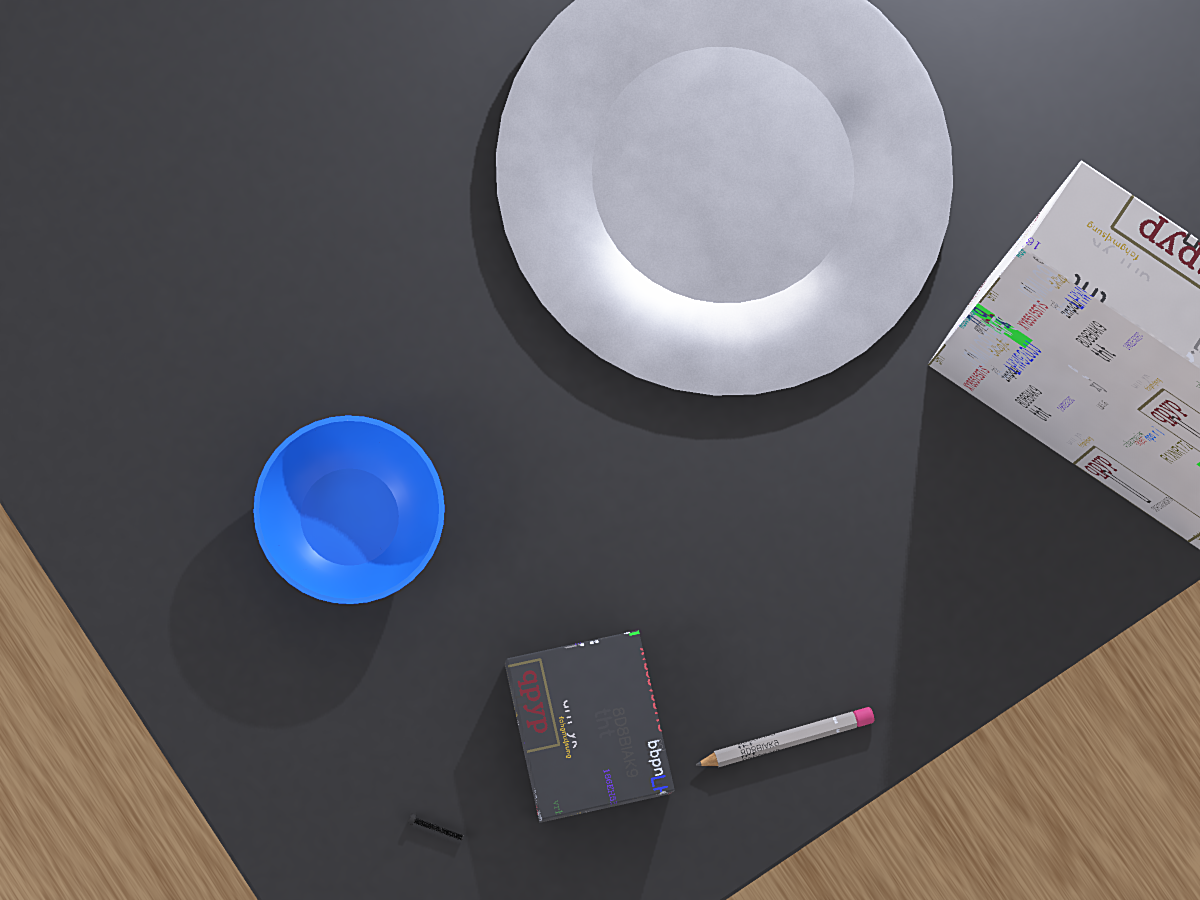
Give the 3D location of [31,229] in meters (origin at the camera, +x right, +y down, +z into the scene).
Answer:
(-0.323, -0.125, 2.066)

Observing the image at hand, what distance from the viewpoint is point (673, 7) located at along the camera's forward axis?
2.099 metres

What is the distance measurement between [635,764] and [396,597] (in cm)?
16.6

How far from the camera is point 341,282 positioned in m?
2.072

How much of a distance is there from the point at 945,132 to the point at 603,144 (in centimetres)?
19.7

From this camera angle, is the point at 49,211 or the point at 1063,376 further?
the point at 49,211

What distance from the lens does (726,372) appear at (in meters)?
2.063

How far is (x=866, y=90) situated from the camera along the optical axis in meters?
2.098

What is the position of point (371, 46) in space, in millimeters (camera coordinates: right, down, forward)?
(-132, -233, 2095)

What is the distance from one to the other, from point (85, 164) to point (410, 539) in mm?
286

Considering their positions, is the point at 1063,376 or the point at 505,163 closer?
the point at 1063,376

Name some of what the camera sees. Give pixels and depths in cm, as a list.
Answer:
- plate (724, 185): 209.1 cm
- bolt (433, 827): 202.1 cm

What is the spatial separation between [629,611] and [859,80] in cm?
33.6

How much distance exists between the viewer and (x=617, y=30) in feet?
6.870

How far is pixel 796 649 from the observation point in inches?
80.86

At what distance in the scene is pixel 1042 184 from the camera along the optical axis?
2.106 meters

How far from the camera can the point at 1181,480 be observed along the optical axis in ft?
6.469
